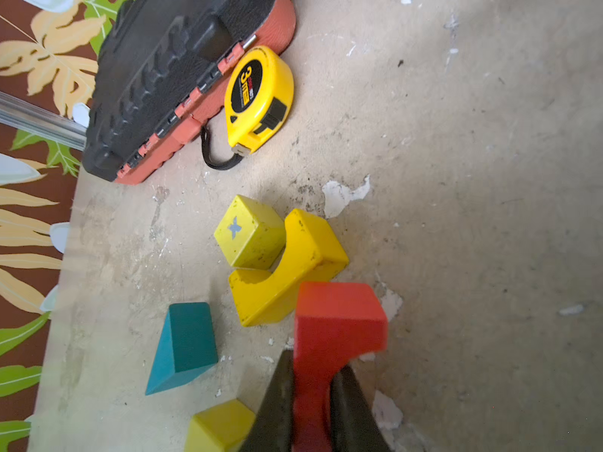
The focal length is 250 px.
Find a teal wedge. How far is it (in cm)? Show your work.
Location: (187, 344)
Edges: (158, 344), (218, 360)
Apparent size = √((218 - 158)² + (360 - 344)²) = 62 px
Actual size ≈ 3.9 cm
Distance = focal length × actual size / apparent size = 250 × 3.9 / 62 = 15.7 cm
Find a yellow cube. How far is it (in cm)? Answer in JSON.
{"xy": [250, 232], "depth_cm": 13.6}
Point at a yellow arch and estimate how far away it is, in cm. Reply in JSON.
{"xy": [285, 269], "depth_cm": 12.0}
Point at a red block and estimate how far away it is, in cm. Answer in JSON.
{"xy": [337, 320], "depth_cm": 7.0}
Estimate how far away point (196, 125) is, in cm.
23.4
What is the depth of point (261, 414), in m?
0.062
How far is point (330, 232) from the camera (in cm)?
13.5
